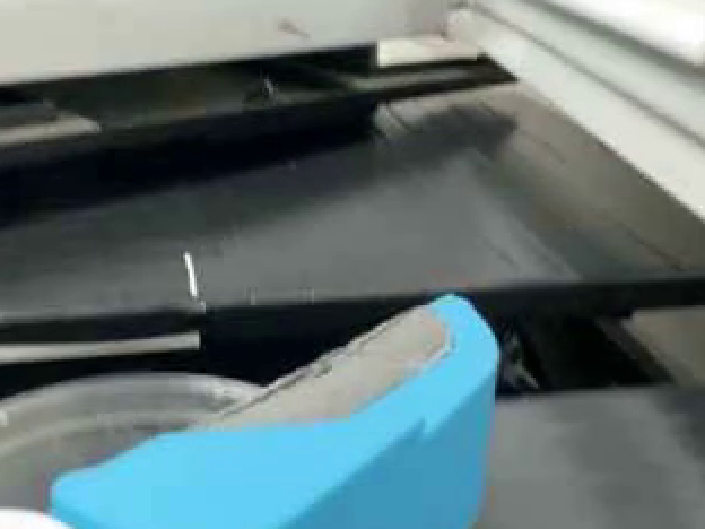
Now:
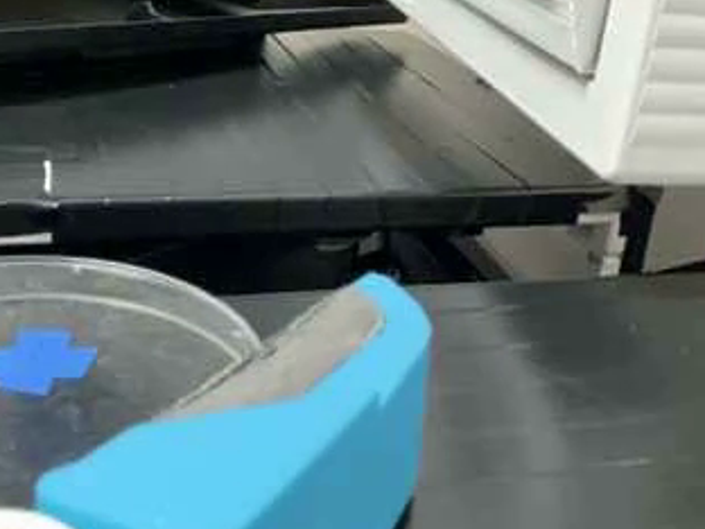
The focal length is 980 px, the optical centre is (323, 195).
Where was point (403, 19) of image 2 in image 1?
[513, 80]
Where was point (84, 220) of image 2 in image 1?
[231, 321]
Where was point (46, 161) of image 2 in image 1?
[186, 258]
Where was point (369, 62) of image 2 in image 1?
[481, 126]
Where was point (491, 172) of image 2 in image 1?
[636, 253]
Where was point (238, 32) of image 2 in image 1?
[354, 108]
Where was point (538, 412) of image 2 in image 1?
out of view
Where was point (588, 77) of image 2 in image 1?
out of view
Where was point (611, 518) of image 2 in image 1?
out of view
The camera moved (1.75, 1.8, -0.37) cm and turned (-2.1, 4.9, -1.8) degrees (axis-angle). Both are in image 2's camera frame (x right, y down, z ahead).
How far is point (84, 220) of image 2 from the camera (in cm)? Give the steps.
Same point in image 1: (231, 321)
Lens distortion: small
With the camera's turn undone = (231, 321) rotated by (2.1, -4.9, 1.8) degrees = (143, 282)
Parallax in y = 282 - 220 = 62 px
Pixels from centre = 282 - 195 = 87 px
Depth = (focal length * move down - pixels from centre * move ahead) / parallax = (980 * 1.8 - 87 * (-0.37)) / 62 = (1764 - (-32.19)) / 62 = 1796.19 / 62 = 29.0 cm
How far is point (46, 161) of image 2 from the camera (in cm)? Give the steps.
Same point in image 1: (186, 258)
Lens distortion: small
With the camera's turn undone = (186, 258) rotated by (2.1, -4.9, 1.8) degrees = (98, 217)
Parallax in y = 217 - 161 = 56 px
Pixels from centre = 217 - 195 = 22 px
Depth = (focal length * move down - pixels from centre * move ahead) / parallax = (980 * 1.8 - 22 * (-0.37)) / 56 = (1764 - (-8.14)) / 56 = 1772.14 / 56 = 31.6 cm
